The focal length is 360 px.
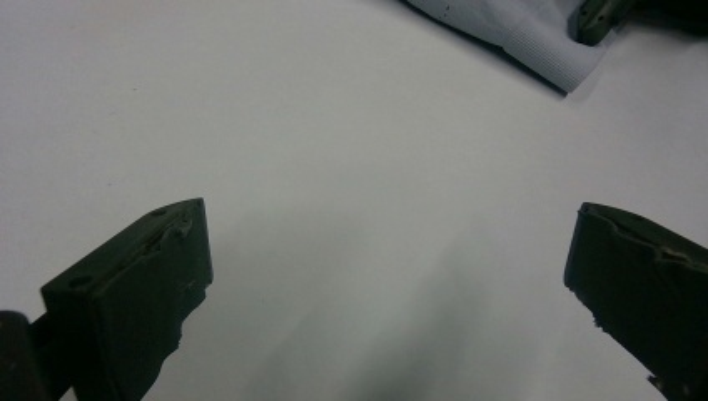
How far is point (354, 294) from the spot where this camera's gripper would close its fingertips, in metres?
0.043

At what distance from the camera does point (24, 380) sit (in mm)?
46

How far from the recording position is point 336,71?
226mm

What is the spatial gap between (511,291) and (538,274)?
0.055 ft

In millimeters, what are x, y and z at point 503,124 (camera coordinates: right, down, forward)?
(89, -46, 215)

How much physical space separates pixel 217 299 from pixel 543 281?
135 mm

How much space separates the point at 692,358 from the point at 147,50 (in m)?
0.265

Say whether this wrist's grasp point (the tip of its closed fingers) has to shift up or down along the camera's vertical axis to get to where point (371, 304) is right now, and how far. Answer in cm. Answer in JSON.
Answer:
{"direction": "down", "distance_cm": 3.3}

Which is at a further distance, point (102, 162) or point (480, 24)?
point (480, 24)

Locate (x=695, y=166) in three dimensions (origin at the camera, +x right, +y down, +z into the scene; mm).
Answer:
(203, -21, 214)

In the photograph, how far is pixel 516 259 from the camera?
0.161 metres

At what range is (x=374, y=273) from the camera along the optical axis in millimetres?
149

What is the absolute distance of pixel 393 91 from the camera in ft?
0.726

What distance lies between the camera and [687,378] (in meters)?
0.062

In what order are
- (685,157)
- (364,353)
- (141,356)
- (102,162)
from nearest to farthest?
1. (141,356)
2. (364,353)
3. (102,162)
4. (685,157)

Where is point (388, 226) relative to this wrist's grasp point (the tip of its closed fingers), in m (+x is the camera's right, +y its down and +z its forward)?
(0.006, 0.004, 0.050)

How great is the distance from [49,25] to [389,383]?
27.7 cm

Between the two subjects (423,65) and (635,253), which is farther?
(423,65)

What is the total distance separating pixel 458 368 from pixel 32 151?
20.5 centimetres

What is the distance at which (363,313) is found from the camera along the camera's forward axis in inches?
5.47

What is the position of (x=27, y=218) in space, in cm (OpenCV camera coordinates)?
(-13.1, 0.7, 14.5)

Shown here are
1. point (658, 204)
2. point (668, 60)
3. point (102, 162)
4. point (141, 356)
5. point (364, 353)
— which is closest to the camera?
point (141, 356)

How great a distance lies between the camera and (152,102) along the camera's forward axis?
0.191 metres

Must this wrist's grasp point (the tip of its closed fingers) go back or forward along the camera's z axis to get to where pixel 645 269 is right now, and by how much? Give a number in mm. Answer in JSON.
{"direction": "back", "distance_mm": 45}

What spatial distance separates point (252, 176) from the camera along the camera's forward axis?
171mm

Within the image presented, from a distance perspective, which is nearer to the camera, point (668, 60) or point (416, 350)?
point (416, 350)

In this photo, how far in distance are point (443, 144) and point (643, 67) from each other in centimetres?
20.2
